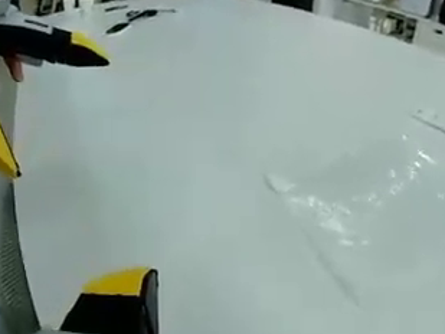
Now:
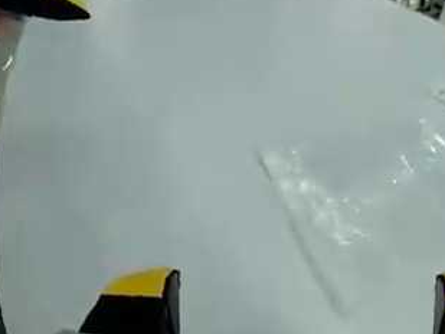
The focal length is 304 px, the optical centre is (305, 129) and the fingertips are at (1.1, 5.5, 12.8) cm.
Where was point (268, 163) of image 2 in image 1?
[274, 183]
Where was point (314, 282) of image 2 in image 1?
[330, 278]
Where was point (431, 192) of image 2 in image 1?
[420, 198]
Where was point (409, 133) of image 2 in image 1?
[395, 148]
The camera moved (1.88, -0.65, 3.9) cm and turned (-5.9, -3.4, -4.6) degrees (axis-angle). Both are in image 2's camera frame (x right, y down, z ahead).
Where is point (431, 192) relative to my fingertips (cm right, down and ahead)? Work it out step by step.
Same point in image 1: (420, 198)
Lens distortion: too large to triangulate
Depth ≈ 27.8 cm
Right of the camera ≈ 12.5 cm
Down from the camera ≈ 6.2 cm
Offset = (right, down, depth) - fingertips = (12.5, 6.2, 27.8) - (1.1, 5.5, 12.8) = (11.4, 0.7, 15.0) cm
Is that point where the fingertips would close? no
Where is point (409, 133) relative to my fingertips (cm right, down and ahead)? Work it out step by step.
Same point in image 1: (395, 148)
Lens distortion: small
Without the rotation = (395, 148) rotated by (5.9, 3.4, 4.6) degrees = (414, 125)
Shift in y = 125 - 133 = -8 px, too small to triangulate
Depth ≈ 35.5 cm
Right of the camera ≈ 12.7 cm
Down from the camera ≈ 0.5 cm
Offset = (right, down, depth) - fingertips = (12.7, 0.5, 35.5) - (1.1, 5.5, 12.8) = (11.6, -5.0, 22.7) cm
Is that point where the fingertips would close? no
